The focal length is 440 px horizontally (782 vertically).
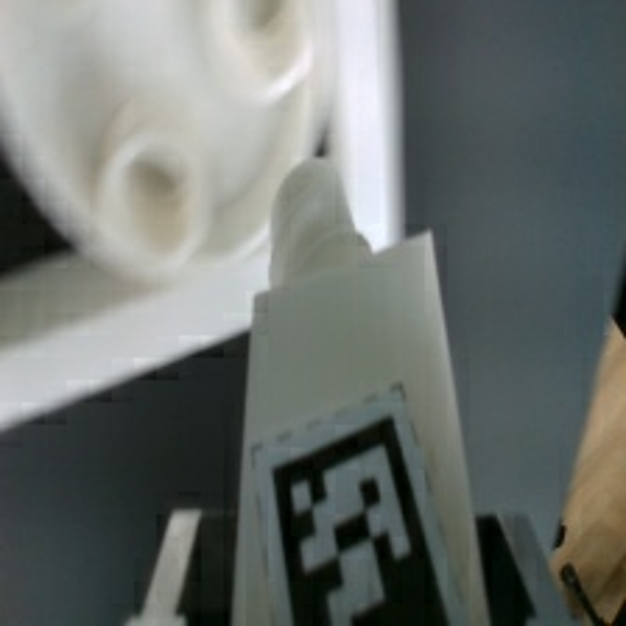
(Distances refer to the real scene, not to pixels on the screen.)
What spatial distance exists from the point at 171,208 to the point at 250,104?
1.46 inches

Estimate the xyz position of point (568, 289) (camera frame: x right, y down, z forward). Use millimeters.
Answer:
(149, -6, 264)

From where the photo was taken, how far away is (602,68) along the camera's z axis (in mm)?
211

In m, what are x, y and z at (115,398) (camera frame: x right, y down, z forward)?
(-0.101, 0.026, 0.223)

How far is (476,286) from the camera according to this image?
0.812 feet

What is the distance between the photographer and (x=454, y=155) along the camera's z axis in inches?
8.31

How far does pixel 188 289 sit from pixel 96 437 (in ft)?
0.317

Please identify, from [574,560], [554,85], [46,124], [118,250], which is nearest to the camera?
[46,124]

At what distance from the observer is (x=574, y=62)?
20.7cm

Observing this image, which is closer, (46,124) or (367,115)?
(46,124)

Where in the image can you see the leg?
(350, 392)

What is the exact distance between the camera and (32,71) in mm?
134

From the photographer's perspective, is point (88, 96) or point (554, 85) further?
point (554, 85)

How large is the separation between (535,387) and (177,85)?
0.810ft

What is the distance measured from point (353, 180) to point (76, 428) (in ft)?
0.522

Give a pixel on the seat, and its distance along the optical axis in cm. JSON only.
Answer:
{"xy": [169, 127], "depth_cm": 16.4}

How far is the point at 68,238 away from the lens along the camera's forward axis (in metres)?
0.185

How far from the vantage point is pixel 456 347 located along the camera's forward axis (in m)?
0.263

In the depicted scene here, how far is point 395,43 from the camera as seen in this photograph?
0.184 metres
